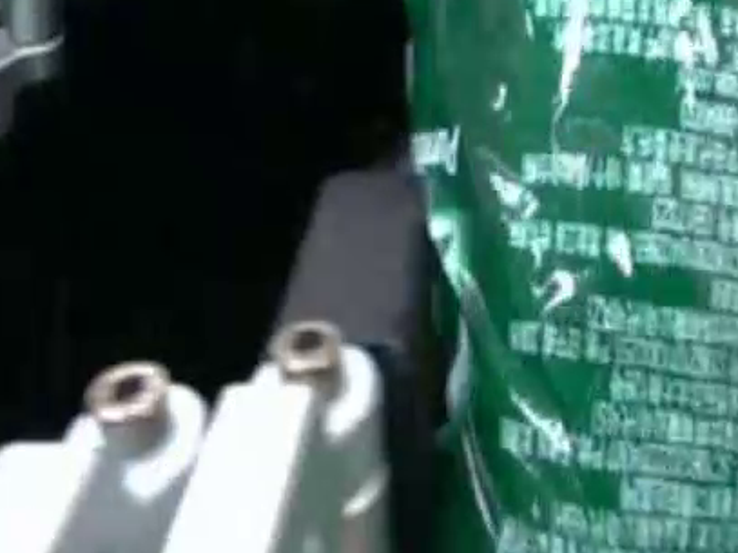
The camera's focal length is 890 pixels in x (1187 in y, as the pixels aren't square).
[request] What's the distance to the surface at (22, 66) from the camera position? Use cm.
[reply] 17.7 cm.
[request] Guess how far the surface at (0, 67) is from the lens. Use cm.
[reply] 17.5 cm.
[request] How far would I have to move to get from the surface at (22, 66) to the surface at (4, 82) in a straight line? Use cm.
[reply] 0.4 cm.
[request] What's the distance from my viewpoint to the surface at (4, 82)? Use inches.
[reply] 7.0 in.
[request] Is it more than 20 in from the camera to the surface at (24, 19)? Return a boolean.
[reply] False
